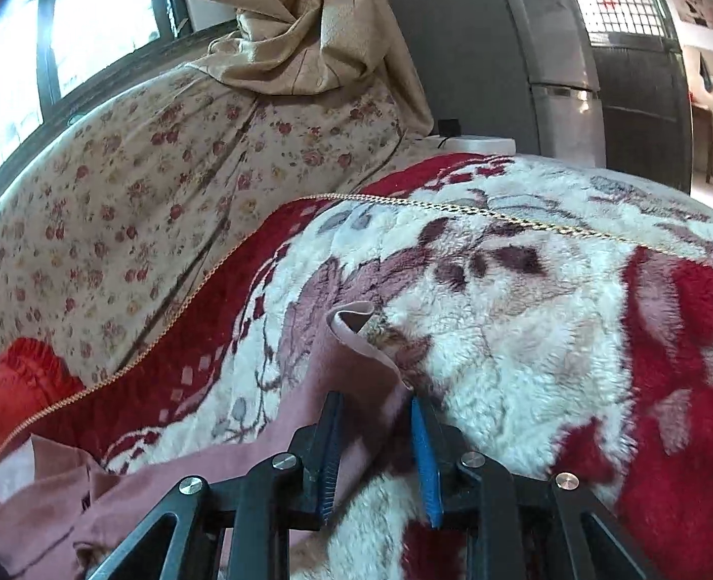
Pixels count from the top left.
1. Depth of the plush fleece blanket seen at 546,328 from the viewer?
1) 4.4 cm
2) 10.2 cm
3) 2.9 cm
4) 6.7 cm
2)
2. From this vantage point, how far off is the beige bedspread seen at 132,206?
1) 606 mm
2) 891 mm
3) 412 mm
3)
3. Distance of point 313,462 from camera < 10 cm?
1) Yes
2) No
1)
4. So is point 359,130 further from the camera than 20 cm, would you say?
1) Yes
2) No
1)
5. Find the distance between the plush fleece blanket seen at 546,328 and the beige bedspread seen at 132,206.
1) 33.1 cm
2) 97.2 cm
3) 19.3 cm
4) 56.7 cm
4)
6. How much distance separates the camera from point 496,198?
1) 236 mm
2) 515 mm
1)
